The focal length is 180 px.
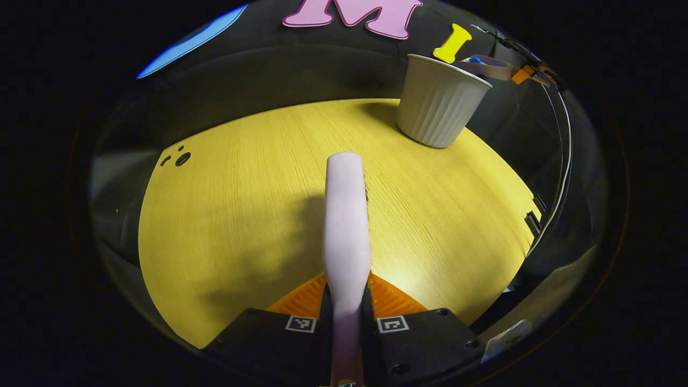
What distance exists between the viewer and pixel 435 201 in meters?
0.28

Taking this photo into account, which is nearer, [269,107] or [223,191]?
[223,191]

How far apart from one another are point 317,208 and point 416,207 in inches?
6.32

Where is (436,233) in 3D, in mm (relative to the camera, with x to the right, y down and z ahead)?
(149, 65, 244)

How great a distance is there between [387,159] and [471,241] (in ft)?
0.80

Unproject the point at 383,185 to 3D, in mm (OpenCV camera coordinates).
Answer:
(66, -24, 288)

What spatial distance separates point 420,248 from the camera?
0.746ft

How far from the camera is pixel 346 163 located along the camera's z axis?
0.487 feet

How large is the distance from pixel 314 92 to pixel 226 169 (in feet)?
1.06

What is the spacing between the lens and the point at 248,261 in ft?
0.62

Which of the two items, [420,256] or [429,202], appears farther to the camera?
[429,202]

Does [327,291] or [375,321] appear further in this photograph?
[327,291]

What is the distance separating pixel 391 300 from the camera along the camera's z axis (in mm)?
96

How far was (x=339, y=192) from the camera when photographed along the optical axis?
135 mm

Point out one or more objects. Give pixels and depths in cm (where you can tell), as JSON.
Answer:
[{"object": "bin", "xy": [441, 102], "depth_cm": 26.7}, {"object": "dustpan", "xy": [486, 67]}, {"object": "yellow desktop", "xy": [242, 215], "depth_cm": 22.5}, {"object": "cable", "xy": [570, 141]}, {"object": "small broom", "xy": [346, 215], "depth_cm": 12.5}]

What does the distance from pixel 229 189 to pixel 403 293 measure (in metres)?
0.29

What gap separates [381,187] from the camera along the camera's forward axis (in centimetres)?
28.3

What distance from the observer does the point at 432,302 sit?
0.585ft
